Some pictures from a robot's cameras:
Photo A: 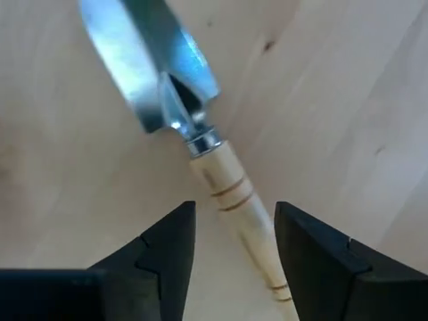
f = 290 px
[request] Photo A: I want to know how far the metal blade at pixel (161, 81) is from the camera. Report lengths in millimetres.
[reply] 106
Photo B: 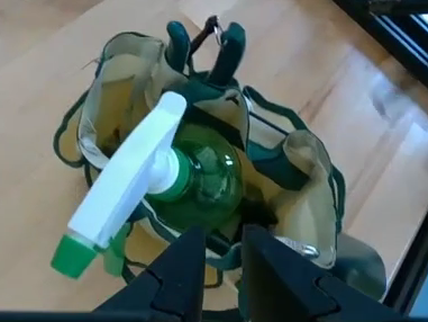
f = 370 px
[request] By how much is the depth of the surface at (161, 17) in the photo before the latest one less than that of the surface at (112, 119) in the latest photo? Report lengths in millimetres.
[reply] 104
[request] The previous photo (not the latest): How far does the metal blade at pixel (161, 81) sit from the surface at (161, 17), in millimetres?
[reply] 23
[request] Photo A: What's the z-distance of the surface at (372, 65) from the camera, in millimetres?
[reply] 125
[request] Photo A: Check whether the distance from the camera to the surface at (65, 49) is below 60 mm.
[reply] No.
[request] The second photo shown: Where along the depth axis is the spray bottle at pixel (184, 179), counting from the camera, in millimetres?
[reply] 200
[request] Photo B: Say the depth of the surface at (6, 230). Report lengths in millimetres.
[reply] 277
